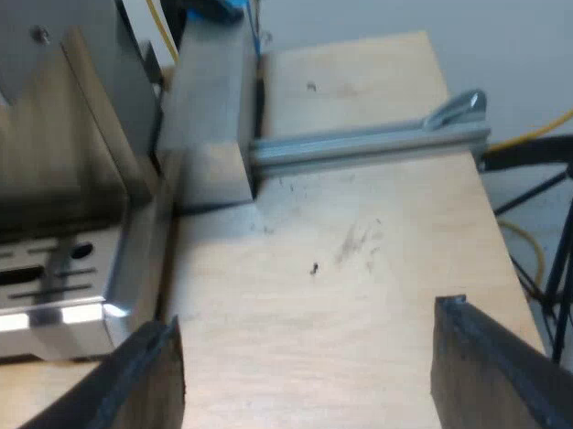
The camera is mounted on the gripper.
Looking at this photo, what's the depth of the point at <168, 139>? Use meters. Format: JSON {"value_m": 0.526}
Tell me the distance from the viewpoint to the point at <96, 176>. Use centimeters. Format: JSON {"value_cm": 48.8}
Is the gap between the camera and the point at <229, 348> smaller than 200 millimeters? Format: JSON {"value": false}
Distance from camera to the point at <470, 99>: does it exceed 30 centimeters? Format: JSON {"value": true}
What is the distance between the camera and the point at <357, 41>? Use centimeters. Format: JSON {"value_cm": 76.4}
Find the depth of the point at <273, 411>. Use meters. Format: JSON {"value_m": 0.397}
